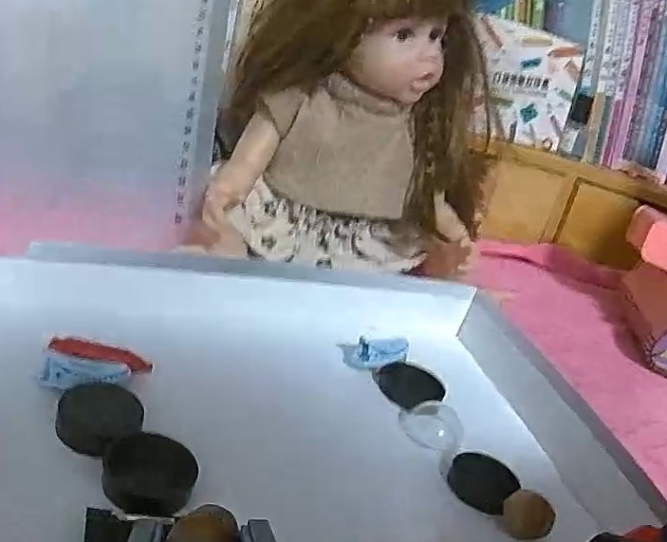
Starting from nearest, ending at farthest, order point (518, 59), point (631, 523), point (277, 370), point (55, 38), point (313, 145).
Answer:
point (631, 523) < point (277, 370) < point (55, 38) < point (313, 145) < point (518, 59)

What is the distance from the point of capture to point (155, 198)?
40.5 centimetres

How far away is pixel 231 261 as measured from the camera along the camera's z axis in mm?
356

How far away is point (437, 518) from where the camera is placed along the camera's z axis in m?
0.272

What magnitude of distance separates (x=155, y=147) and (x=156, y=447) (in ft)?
0.702

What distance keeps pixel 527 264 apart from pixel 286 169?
252 mm

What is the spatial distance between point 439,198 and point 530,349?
0.439 ft

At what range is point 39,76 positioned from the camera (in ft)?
1.211

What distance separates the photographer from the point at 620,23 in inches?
22.51

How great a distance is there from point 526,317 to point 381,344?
0.557 feet

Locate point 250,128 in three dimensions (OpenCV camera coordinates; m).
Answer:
(-0.049, -0.089, 0.434)

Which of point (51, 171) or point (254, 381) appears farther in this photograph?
point (51, 171)

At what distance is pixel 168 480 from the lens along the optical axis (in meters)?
0.229

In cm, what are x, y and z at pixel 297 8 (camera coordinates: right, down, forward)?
(-1.6, -15.4, 39.5)

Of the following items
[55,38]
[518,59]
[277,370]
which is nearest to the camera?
[277,370]

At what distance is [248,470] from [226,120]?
0.247 metres

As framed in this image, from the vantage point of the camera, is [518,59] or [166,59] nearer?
[166,59]

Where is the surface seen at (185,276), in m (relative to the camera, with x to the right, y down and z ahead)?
(-0.072, 0.002, 0.344)

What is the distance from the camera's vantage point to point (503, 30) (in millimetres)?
531

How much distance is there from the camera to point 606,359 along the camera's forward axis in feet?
1.555

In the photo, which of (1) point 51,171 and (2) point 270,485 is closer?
(2) point 270,485

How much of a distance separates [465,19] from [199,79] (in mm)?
174

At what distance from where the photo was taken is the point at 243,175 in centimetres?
42.6
